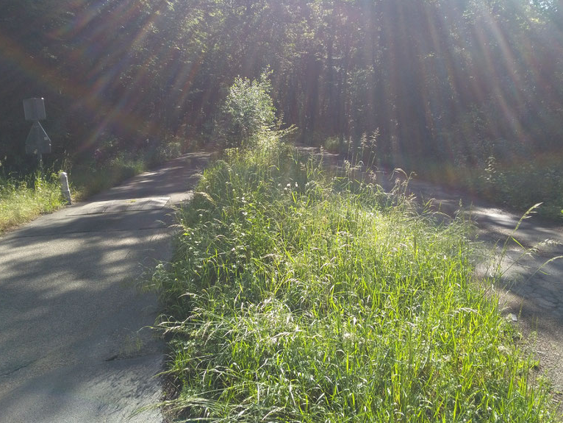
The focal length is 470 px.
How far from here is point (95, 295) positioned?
18.4 ft

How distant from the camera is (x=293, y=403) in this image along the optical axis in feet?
9.40

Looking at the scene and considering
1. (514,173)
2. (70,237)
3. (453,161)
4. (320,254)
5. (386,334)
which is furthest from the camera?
(453,161)

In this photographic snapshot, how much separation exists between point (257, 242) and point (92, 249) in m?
3.63

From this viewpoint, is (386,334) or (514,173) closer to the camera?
(386,334)

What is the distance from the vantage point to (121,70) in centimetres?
2145

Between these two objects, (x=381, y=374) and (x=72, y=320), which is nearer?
(x=381, y=374)

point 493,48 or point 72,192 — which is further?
point 493,48

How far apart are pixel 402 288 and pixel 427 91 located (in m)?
17.8

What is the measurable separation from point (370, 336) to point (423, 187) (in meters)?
11.9

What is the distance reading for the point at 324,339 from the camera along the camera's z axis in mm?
3315

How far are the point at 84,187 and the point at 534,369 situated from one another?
1496 centimetres

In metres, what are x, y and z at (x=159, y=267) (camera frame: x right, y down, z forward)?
(-1.44, 0.65, 5.54)

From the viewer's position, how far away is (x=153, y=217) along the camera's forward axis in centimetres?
1030

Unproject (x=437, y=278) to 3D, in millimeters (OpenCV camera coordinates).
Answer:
(1436, 613, 4311)

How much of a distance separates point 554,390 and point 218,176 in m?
6.79

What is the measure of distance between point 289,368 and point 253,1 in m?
41.8

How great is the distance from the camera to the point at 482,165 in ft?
49.7

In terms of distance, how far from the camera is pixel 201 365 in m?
3.64

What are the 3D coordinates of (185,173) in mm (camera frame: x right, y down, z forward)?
(-4370, -1749, 21390)

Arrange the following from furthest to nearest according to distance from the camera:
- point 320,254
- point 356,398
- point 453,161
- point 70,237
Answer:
1. point 453,161
2. point 70,237
3. point 320,254
4. point 356,398

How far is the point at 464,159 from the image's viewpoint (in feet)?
53.7

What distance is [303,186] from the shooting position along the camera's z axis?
26.0ft
